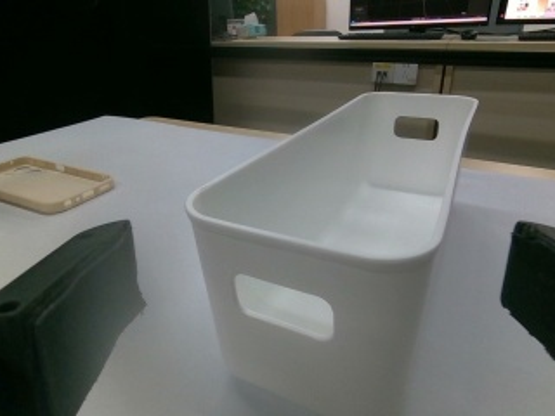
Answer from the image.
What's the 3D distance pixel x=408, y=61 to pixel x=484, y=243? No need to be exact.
Looks like 37 inches.
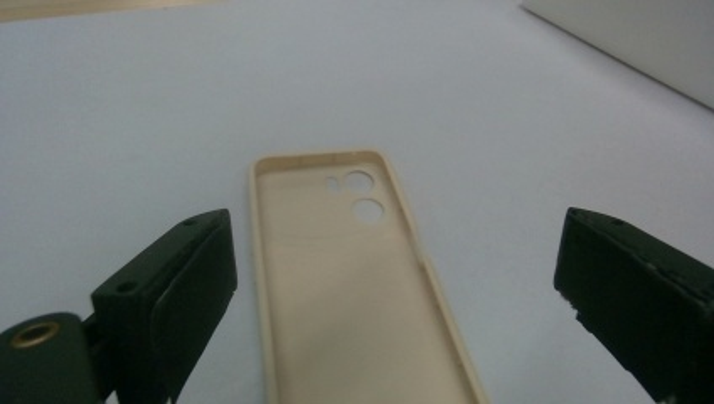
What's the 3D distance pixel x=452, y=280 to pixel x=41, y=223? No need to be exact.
Looks like 8 inches.
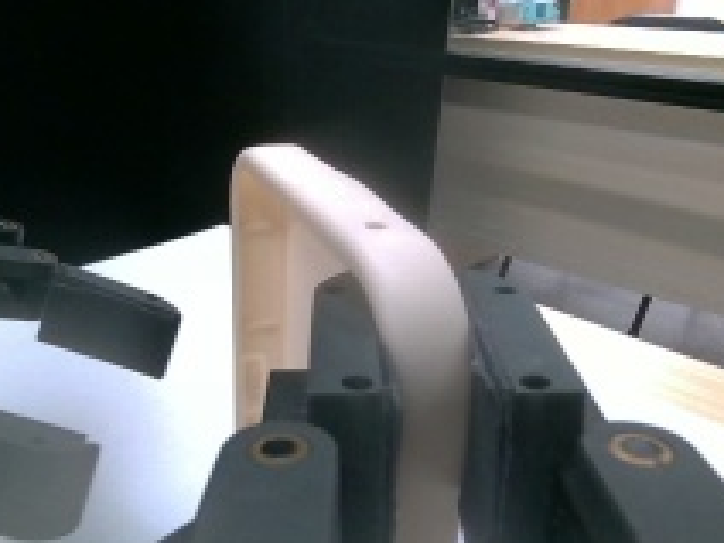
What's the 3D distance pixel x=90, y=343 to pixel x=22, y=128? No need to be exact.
Looks like 49 inches.
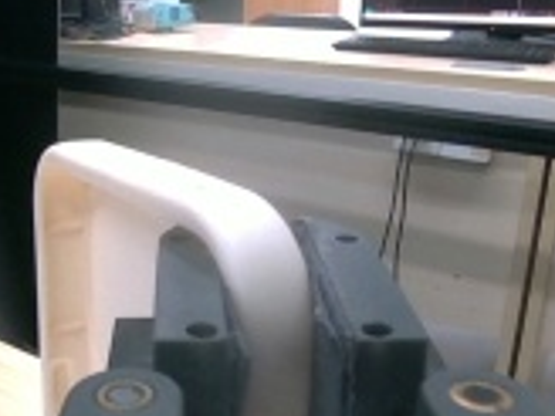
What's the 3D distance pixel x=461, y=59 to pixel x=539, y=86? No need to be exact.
Looks like 10 inches.
